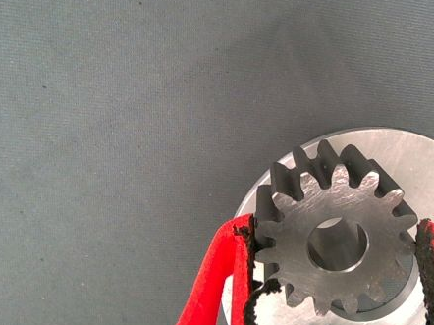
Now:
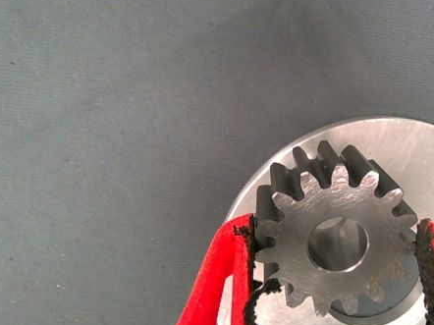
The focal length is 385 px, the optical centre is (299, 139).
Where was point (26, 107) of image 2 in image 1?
[55, 125]
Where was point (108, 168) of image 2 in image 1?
[127, 178]
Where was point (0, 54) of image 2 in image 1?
[34, 79]
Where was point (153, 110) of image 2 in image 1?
[166, 125]
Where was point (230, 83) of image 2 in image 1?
[234, 101]
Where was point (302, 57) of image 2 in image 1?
[298, 76]
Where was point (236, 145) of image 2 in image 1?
[240, 156]
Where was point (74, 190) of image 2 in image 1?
[97, 198]
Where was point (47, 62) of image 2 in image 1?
[74, 85]
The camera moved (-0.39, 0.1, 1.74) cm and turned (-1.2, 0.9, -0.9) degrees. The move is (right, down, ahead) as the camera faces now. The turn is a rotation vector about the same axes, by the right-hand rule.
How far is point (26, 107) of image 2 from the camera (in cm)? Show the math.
In image 1: (55, 125)
Lens distortion: small
Without the rotation = (55, 125) rotated by (1.2, -0.9, 0.9) degrees = (46, 113)
Parallax in x = 46 − 26 = 20 px
Pixels from centre = 46 − 299 = -253 px
Depth = (focal length × move right − pixels from centre × move ahead) / parallax = (385 × (-0.39) − (-253) × 1.74) / 20 = (-150.15 − (-440.22)) / 20 = 290.07 / 20 = 14.5 cm
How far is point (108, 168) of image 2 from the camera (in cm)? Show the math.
In image 1: (127, 178)
Lens distortion: small
Without the rotation = (127, 178) rotated by (1.2, -0.9, 0.9) degrees = (119, 167)
Parallax in x = 119 − 108 = 11 px
Pixels from centre = 119 − 299 = -180 px
Depth = (focal length × move right − pixels from centre × move ahead) / parallax = (385 × (-0.39) − (-180) × 1.74) / 11 = (-150.15 − (-313.2)) / 11 = 163.05 / 11 = 14.8 cm
